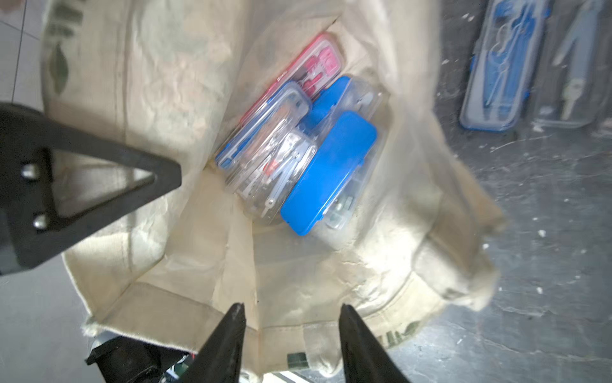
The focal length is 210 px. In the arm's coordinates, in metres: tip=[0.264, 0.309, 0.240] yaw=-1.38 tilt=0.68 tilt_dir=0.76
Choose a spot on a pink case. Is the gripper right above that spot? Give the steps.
Pink case: pixel (317, 65)
Where the gripper would land: (361, 246)
Error right in the image: about -0.037 m
Error up in the image: about 0.209 m
Image right, in the arm's axes = (cos(yaw), sin(yaw)) = (cos(-1.38), sin(-1.38)) = (0.190, -0.982)
Image up, in the arm's axes = (-sin(yaw), cos(yaw)) = (0.982, 0.190)
Move = error right * image right + error up * image up = -0.037 * (0.190, -0.982) + 0.209 * (0.982, 0.190) = (0.198, 0.076) m
New position = tip + move = (0.264, 0.309) + (0.198, 0.076) = (0.462, 0.385) m
Distance to move = sqrt(0.198^2 + 0.076^2) = 0.212 m
Lined up (within 0.02 m)? 0.212 >= 0.02, so no
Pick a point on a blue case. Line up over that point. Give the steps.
Blue case: pixel (327, 172)
Where the gripper would land: (361, 246)
Error right in the image: about -0.029 m
Error up in the image: about 0.087 m
Image right, in the arm's axes = (cos(yaw), sin(yaw)) = (cos(-1.38), sin(-1.38)) = (0.190, -0.982)
Image up, in the arm's axes = (-sin(yaw), cos(yaw)) = (0.982, 0.190)
Move = error right * image right + error up * image up = -0.029 * (0.190, -0.982) + 0.087 * (0.982, 0.190) = (0.080, 0.045) m
New position = tip + move = (0.264, 0.309) + (0.080, 0.045) = (0.344, 0.354) m
Distance to move = sqrt(0.080^2 + 0.045^2) = 0.092 m
Lined up before the move (within 0.02 m)? 0.092 >= 0.02, so no
